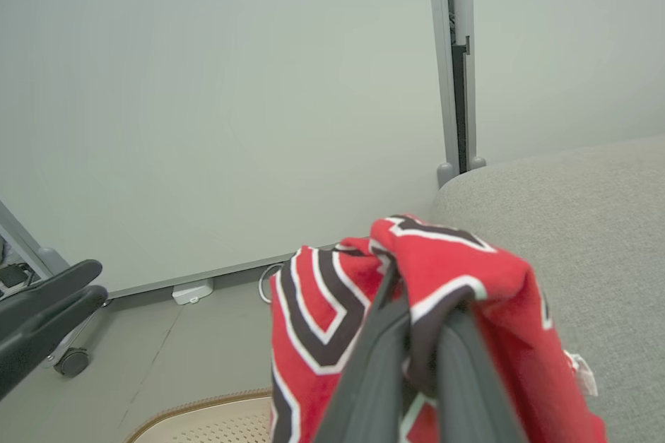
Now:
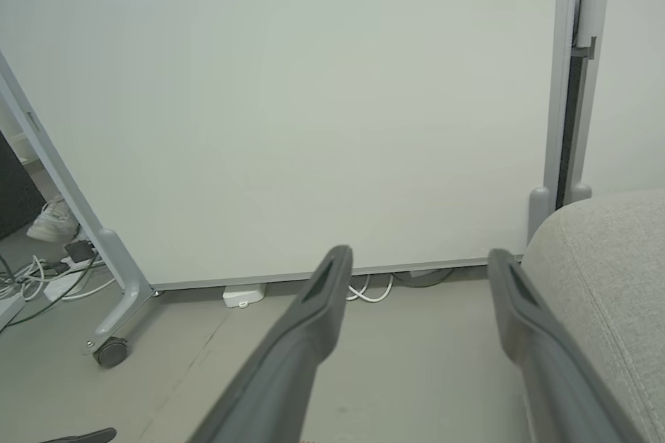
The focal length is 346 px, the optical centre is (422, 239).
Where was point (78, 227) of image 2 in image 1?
[3, 251]
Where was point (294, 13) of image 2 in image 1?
[203, 31]
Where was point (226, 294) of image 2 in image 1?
[175, 294]
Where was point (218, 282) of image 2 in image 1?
[163, 284]
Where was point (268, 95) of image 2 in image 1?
[189, 106]
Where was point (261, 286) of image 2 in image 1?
[208, 281]
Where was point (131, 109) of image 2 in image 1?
[54, 130]
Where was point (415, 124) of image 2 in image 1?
[328, 120]
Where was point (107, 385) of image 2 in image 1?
[75, 392]
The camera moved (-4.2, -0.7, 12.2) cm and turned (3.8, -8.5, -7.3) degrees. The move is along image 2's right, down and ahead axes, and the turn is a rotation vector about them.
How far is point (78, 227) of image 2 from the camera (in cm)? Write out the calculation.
Same point in image 1: (3, 251)
Lens distortion: too large to triangulate
Depth ≈ 117.2 cm
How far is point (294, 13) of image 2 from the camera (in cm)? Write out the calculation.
Same point in image 1: (203, 31)
Lens distortion: too large to triangulate
Depth ≈ 52.4 cm
